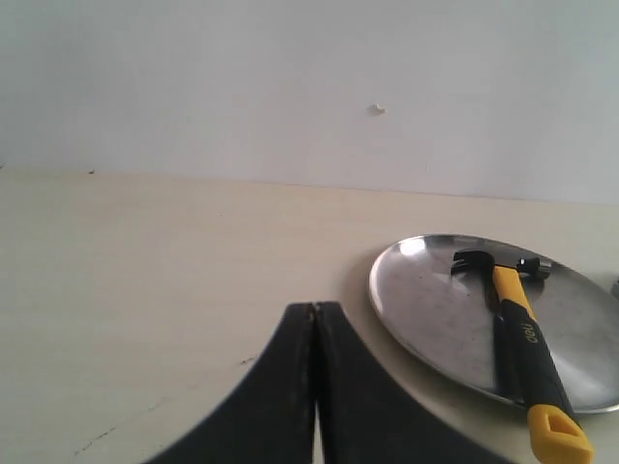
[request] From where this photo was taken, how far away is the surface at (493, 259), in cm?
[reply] About 52.9 cm.
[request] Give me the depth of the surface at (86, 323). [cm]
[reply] 40.6 cm, roughly.
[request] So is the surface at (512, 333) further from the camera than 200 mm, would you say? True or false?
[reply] true
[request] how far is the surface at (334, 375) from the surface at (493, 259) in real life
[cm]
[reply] Estimated: 49.0 cm.
